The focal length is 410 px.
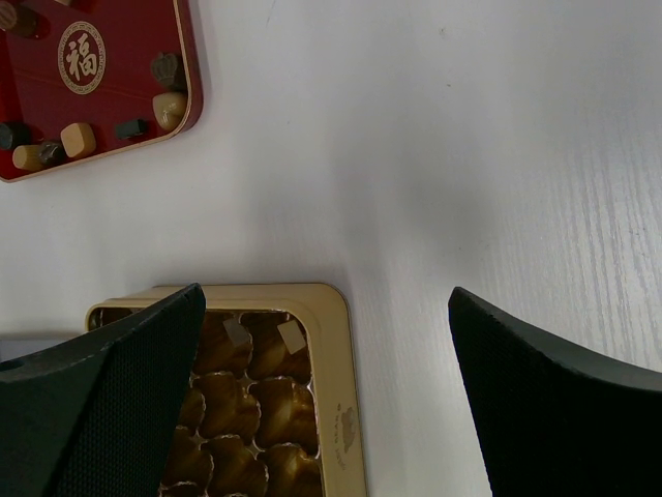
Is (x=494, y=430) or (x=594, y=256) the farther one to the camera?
(x=594, y=256)

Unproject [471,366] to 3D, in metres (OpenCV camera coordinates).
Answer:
(0.043, 0.037, 0.126)

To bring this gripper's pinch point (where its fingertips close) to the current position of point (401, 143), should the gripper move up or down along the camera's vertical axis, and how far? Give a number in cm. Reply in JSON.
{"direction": "up", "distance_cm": 7.9}

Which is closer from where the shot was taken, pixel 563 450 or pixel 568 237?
pixel 563 450

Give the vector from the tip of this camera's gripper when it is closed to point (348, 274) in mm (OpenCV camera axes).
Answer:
(13, -1, 114)

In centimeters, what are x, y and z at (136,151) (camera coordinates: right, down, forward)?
(-15.5, -7.6, 31.7)

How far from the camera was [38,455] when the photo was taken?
6.7 centimetres

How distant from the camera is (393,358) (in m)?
0.260

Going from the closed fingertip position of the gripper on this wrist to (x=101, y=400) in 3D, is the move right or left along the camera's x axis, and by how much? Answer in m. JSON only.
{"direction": "left", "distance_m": 0.046}

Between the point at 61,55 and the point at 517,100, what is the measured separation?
1.158 ft

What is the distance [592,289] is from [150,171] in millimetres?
308

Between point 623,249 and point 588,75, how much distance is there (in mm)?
89

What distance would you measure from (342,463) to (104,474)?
186 mm

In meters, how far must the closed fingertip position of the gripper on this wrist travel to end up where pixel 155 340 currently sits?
0.061

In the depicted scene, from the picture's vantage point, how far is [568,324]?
21.8 cm

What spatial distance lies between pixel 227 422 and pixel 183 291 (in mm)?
175

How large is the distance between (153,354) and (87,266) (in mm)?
303

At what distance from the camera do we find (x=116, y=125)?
1.002 feet

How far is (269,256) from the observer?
0.284m

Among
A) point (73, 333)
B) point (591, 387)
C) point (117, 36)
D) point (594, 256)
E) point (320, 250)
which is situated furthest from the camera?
point (73, 333)

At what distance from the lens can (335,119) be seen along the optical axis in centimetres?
25.1

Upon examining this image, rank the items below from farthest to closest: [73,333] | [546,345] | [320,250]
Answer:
[73,333] > [320,250] > [546,345]

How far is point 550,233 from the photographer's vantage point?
0.214m

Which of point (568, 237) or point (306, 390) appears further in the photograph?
point (306, 390)

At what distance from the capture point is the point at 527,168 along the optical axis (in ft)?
0.703

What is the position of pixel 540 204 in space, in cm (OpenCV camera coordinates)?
(11.1, -2.3, 21.4)

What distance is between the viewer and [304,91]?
10.08 inches
